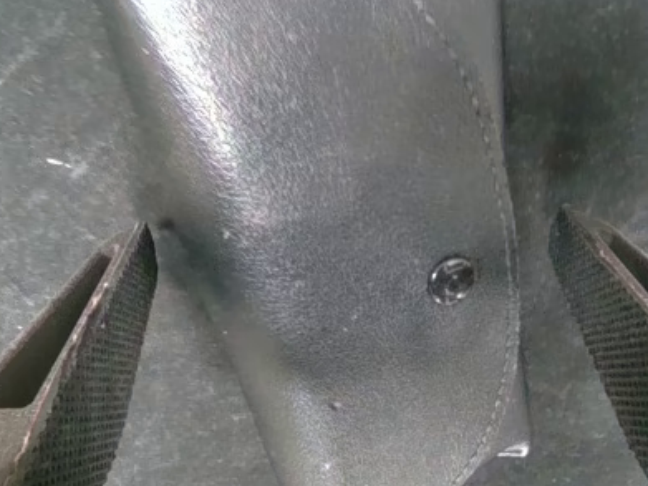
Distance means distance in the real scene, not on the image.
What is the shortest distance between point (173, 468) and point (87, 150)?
97 mm

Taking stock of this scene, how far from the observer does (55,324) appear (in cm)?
8.6

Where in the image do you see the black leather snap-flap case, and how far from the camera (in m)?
(337,239), 0.089 m

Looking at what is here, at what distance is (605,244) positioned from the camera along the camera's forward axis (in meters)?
0.103

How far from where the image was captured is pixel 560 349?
14.2cm

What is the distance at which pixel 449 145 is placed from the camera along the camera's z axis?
9.0 cm

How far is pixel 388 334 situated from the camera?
10.1 cm

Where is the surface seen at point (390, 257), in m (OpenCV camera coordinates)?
(0.011, 0.003, 0.093)

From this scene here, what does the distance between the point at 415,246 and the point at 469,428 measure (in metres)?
0.052

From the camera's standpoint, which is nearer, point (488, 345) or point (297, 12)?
point (297, 12)

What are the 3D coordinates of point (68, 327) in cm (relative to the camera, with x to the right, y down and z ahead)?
(-4.2, 1.4, 8.6)

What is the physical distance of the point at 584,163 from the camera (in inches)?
4.77

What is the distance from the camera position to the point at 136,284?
4.27 inches

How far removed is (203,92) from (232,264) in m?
0.028

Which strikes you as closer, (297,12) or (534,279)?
(297,12)

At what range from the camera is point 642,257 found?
0.321ft

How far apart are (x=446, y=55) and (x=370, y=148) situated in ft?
0.062

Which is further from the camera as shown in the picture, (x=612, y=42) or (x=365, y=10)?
(x=612, y=42)
